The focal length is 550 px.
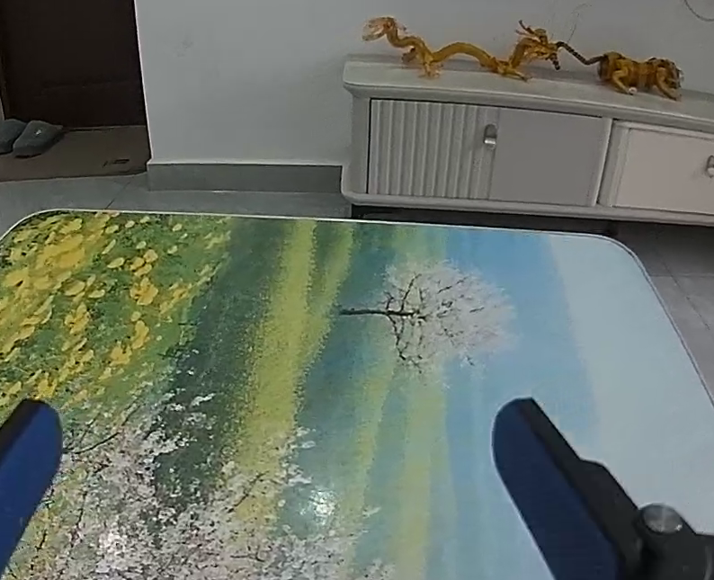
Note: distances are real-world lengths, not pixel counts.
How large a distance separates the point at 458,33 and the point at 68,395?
1.34m

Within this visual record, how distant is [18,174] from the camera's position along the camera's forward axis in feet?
5.68

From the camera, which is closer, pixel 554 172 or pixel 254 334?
pixel 254 334

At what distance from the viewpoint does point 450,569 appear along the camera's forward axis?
22.7 centimetres

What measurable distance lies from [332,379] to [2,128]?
231.4 cm

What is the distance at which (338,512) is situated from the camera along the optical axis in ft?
0.83

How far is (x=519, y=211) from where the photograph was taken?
131.0cm

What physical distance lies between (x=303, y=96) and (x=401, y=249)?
1.12m

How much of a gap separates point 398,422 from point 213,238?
0.24 m

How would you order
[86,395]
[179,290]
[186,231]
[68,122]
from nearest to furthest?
[86,395] < [179,290] < [186,231] < [68,122]

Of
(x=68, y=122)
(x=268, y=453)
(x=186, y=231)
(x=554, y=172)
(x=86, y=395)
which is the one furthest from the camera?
(x=68, y=122)

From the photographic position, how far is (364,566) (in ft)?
0.75

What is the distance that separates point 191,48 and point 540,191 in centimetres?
100.3

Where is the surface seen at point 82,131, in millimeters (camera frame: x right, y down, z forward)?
(-1149, -662, 2054)

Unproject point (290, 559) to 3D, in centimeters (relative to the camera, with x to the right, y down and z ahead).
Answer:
(-2.7, 12.3, 22.9)

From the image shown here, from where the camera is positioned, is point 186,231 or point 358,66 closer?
point 186,231

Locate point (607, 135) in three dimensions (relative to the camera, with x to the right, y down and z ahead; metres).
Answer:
(0.608, -0.351, 1.187)

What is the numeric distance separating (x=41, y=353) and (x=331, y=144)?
129.1 centimetres

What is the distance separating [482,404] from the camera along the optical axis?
315mm

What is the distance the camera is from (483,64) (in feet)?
4.19

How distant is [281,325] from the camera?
1.204 feet

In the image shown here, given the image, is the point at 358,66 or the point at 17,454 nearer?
the point at 17,454

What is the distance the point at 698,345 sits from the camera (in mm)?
1076
